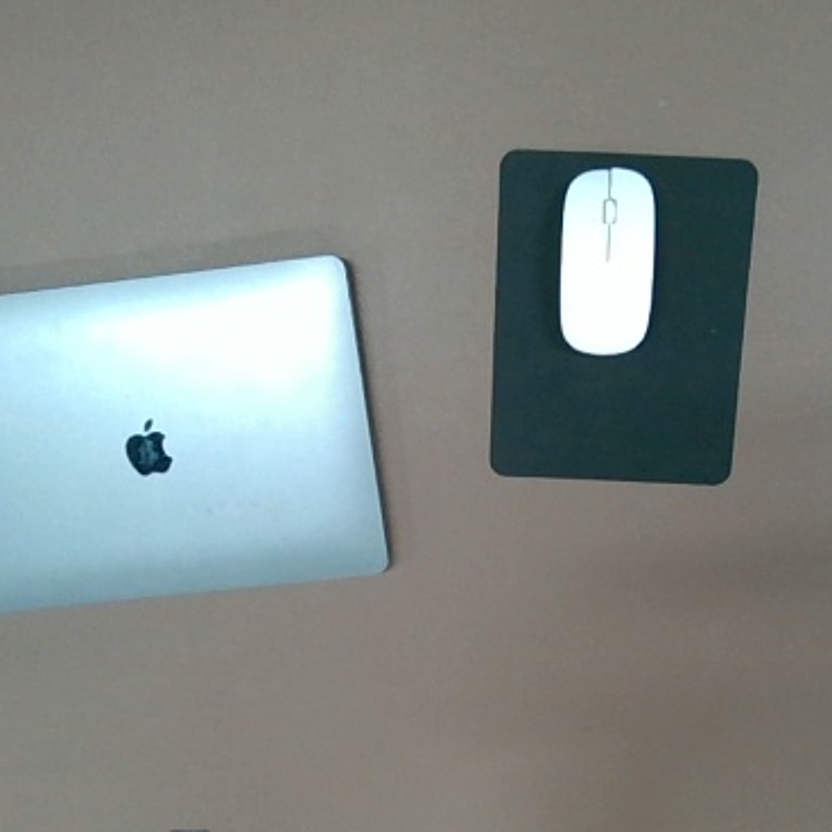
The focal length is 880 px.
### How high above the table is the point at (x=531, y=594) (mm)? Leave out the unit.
0

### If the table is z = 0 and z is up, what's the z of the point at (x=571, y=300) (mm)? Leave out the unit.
21

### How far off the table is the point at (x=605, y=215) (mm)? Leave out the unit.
23

